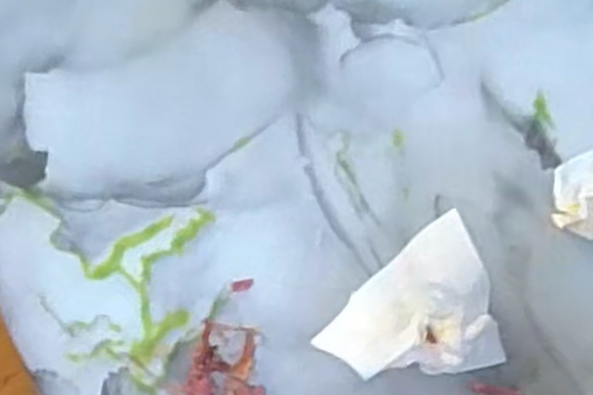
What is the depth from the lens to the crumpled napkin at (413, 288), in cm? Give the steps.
Edge pixels: (311, 342), (502, 342)
True size parallel to the image plane ≈ 12.5 cm
Size in pixels = 502 - 311 = 191 px
Focal length ≈ 850 px
Depth = focal length · true size / size in pixels = 850 · 12.5 / 191 = 55.6 cm
